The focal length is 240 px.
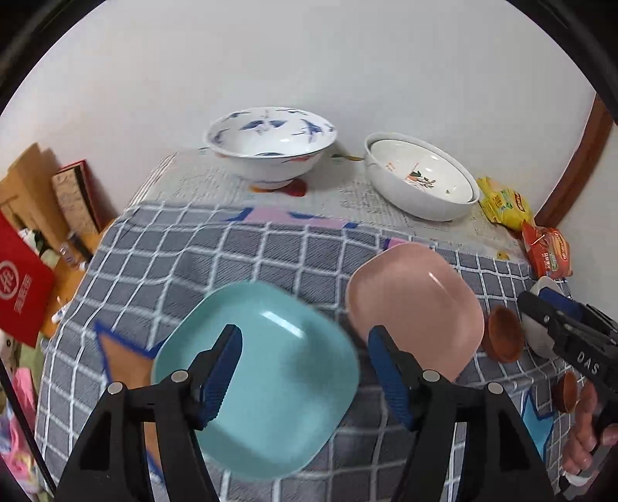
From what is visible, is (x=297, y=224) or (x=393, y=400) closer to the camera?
(x=393, y=400)

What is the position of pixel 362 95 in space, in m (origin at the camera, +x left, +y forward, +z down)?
(-0.097, 0.312, -0.290)

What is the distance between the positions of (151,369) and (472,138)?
24.14 inches

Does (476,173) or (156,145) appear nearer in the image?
(156,145)

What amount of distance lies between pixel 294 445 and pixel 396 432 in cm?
8.6

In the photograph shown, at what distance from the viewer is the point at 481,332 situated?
0.623 ft

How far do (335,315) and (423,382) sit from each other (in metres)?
0.15

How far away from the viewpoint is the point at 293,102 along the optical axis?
32.8 centimetres

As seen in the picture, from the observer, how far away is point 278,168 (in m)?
0.26

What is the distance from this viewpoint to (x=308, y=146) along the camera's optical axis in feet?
1.11

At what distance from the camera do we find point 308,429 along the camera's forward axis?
0.491 ft

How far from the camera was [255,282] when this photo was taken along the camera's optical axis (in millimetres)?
198

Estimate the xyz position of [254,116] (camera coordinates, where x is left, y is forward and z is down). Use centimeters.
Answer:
(8.3, 32.6, -24.9)

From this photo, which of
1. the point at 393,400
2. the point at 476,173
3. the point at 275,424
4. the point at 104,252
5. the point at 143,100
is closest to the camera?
the point at 393,400

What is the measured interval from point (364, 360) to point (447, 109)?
439mm

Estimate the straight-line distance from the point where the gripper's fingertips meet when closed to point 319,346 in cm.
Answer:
5.8

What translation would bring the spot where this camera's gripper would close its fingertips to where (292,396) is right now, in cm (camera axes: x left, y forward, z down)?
(1.0, 3.7, 6.5)

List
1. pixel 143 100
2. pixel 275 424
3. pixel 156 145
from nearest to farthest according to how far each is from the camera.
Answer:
pixel 275 424, pixel 143 100, pixel 156 145

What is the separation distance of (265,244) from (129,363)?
0.18 meters

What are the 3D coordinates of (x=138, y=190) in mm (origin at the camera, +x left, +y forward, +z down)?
(275, 307, -129)

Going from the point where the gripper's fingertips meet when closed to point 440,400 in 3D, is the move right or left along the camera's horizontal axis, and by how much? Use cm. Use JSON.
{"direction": "right", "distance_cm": 4.3}

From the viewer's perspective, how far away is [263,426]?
0.15m

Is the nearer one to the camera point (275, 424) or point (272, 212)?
point (275, 424)

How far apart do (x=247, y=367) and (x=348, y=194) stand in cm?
26.7

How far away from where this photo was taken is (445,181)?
1.134 feet

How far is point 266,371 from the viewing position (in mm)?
178

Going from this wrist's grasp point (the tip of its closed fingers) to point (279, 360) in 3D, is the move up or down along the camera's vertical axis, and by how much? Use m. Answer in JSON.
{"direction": "down", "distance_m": 0.039}
